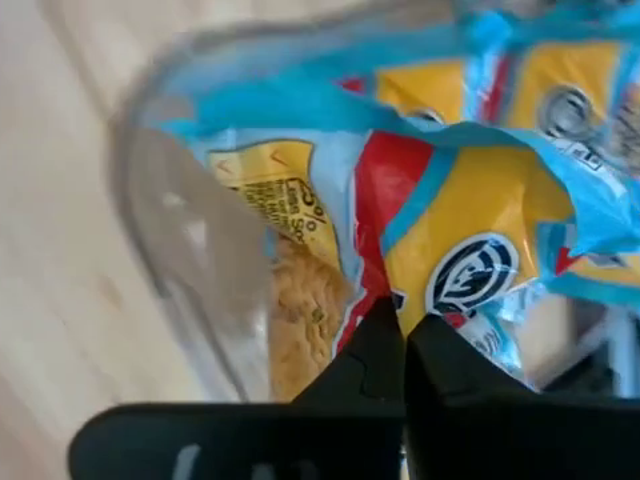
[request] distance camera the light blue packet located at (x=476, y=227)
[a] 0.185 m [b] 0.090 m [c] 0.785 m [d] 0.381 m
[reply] b
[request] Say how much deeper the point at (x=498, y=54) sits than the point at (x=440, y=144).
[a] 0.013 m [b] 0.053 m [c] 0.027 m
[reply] b
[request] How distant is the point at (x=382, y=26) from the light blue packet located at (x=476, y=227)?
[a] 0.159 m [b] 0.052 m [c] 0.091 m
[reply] a
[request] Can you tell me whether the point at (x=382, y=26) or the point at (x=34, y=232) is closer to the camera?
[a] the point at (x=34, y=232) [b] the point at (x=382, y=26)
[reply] a
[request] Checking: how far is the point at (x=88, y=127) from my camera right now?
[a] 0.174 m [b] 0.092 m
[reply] a
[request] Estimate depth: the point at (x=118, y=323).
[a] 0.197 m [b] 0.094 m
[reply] a
